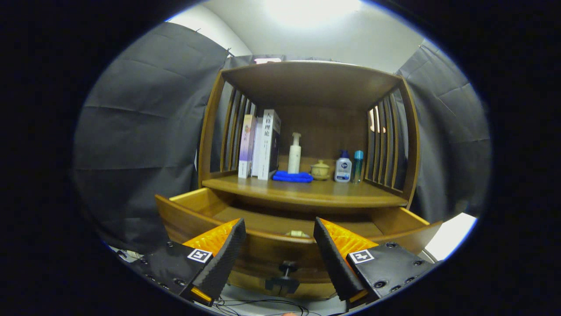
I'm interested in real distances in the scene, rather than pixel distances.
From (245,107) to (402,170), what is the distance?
63.0 centimetres

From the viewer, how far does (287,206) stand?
0.45 m

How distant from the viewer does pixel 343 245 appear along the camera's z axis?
0.08m

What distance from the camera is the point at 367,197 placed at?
0.30 meters

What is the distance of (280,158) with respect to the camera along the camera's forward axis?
0.64 meters

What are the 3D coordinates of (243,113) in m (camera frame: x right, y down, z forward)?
(-0.160, -0.227, 0.522)

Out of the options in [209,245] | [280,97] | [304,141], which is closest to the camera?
[209,245]

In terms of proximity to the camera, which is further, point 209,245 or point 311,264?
point 311,264

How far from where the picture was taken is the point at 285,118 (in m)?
0.64

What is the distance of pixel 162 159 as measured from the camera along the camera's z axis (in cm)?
62.1

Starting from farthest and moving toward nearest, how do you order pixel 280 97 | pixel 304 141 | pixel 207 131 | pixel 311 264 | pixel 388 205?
1. pixel 304 141
2. pixel 280 97
3. pixel 207 131
4. pixel 388 205
5. pixel 311 264

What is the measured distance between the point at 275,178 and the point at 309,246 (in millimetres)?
343

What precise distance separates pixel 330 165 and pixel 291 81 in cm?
42.1

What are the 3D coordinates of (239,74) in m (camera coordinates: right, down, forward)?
(-0.138, -0.317, 0.345)

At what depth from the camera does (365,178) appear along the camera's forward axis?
1.815 feet

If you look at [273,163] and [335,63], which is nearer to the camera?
[335,63]

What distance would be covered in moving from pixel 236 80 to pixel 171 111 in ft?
2.03

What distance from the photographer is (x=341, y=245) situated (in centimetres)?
8.5

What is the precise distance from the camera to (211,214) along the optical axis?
1.141 feet

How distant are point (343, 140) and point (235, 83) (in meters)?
0.52

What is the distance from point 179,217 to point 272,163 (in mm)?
381

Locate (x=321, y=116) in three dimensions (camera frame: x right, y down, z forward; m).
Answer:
(0.174, -0.251, 0.616)

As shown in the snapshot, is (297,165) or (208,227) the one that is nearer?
(208,227)
